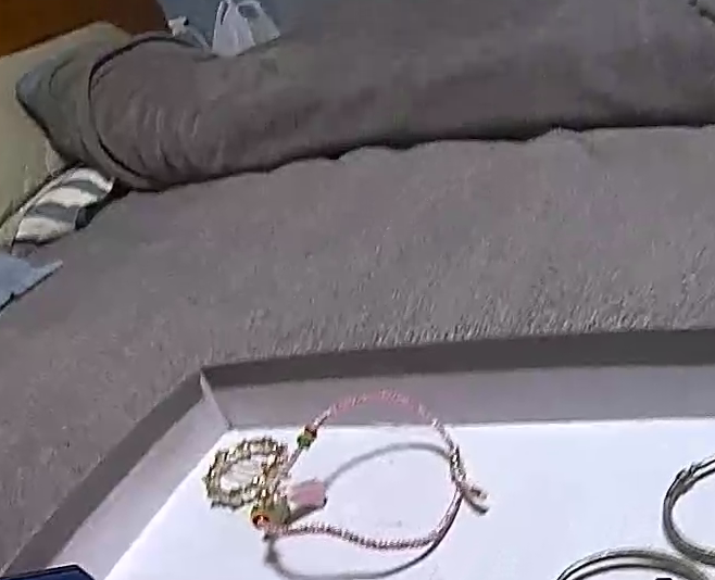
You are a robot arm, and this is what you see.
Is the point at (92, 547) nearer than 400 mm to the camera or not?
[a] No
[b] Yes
b

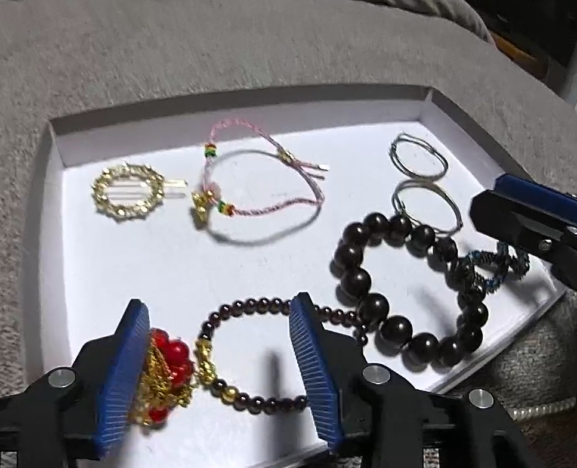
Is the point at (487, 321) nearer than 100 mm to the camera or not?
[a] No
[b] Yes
a

